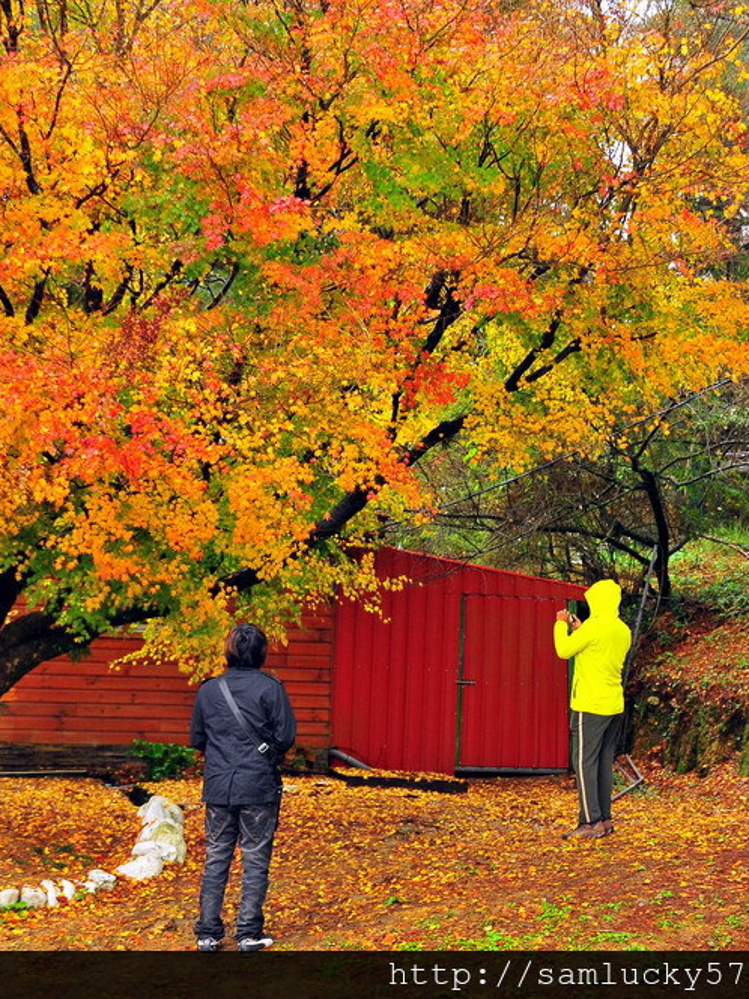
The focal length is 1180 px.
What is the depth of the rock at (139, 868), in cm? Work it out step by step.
Opposite edges: (115, 874), (164, 862)
Physical span ≈ 36.6 cm
Apparent span = √((164 − 115)² + (874 − 862)²) = 50 px
Depth = focal length × physical span ÷ apparent span = 1180 × 36.6 ÷ 50 = 863.8 cm
